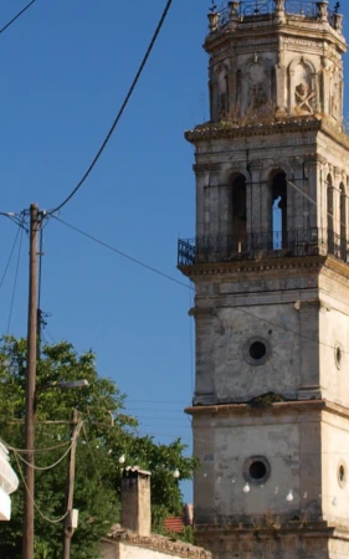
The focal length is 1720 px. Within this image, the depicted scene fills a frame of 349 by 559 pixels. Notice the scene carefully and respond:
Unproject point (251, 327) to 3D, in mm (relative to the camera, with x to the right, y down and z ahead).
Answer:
(2796, 1735, 62458)

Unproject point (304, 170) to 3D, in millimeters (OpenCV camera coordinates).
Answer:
(4708, -3922, 62231)

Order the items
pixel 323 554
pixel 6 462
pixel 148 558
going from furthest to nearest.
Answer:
pixel 323 554
pixel 148 558
pixel 6 462

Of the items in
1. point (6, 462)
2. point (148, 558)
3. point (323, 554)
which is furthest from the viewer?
point (323, 554)

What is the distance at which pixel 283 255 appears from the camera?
61.9 metres

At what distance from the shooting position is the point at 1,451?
33220 mm

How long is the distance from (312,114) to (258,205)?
3.84 meters

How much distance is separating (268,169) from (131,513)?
18.1 meters

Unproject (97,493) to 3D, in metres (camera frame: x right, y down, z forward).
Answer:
(-2.06, 5.72, 45.82)

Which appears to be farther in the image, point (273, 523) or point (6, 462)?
point (273, 523)

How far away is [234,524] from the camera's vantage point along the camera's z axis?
2404 inches

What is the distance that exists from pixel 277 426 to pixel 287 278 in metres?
5.33

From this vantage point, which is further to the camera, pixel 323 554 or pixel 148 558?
pixel 323 554

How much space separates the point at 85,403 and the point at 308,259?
1005 centimetres

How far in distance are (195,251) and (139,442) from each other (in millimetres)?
8640

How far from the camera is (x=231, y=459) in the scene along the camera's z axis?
61.9m

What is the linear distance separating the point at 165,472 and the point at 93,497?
20957mm

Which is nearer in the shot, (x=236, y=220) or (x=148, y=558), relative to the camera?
(x=148, y=558)

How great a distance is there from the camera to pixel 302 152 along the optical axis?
62575 millimetres

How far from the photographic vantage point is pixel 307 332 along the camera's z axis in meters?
61.6

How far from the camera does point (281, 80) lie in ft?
208

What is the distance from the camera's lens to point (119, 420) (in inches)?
2627

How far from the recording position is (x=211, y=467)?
6216cm
